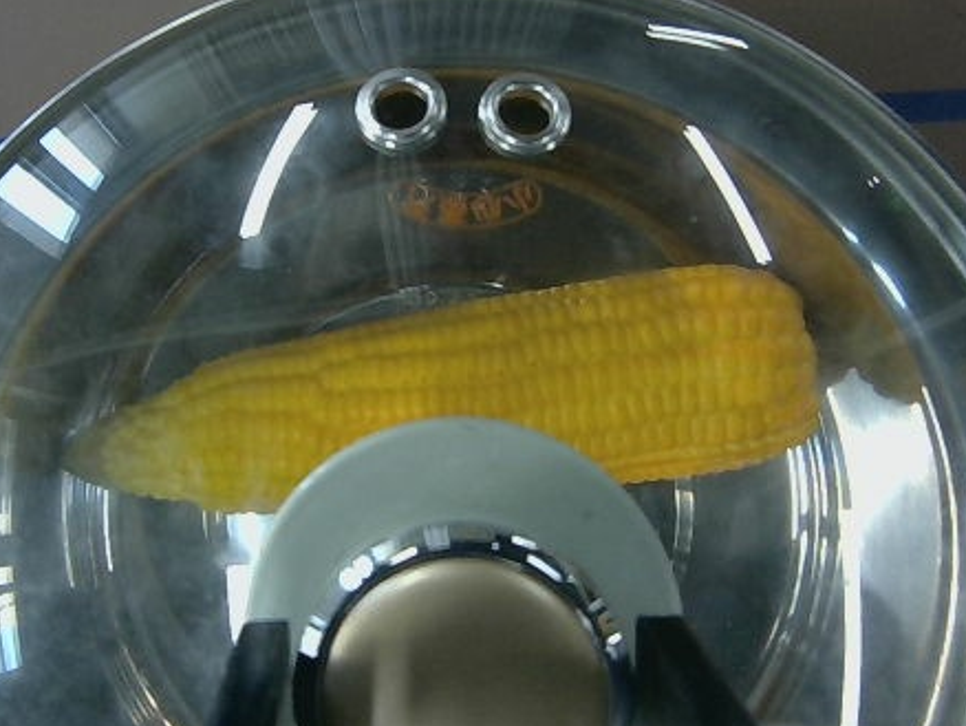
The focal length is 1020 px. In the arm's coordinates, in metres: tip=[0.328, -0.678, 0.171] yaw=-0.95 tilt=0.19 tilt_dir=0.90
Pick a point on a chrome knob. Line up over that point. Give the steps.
Chrome knob: at (464, 682)
Spot straight below the gripper: (461, 672)
Gap right in the picture: about 0.000 m
Gap up in the picture: about 0.004 m
Picture right, in the arm's axes = (cos(yaw), sin(yaw)) = (cos(-0.95), sin(-0.95)) = (0.582, -0.813)
Picture up, in the arm's axes = (-sin(yaw), cos(yaw)) = (0.813, 0.582)
Move = gap right * picture right + gap up * picture up = 0.000 * (0.582, -0.813) + 0.004 * (0.813, 0.582) = (0.003, 0.002) m
New position = tip + move = (0.328, -0.678) + (0.003, 0.002) = (0.331, -0.676) m
Distance to move = sqrt(0.003^2 + 0.002^2) = 0.004 m
Lined up already (within 0.02 m)? 0.004 < 0.02, so yes
